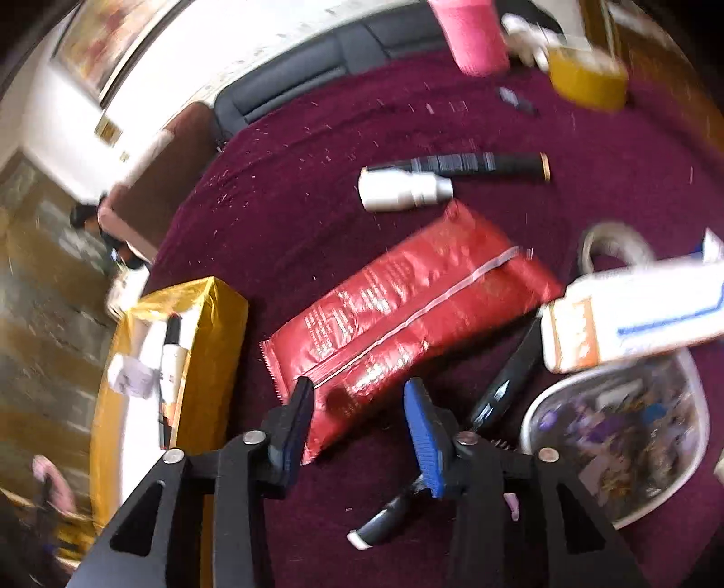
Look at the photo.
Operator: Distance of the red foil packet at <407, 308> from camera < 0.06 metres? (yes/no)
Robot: No
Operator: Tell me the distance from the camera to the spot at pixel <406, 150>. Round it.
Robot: 0.22 metres
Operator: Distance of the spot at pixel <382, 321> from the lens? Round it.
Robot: 0.14 metres
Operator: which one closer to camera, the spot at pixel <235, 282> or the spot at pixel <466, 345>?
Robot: The spot at pixel <466, 345>
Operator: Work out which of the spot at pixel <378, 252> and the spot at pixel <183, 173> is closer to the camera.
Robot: The spot at pixel <378, 252>
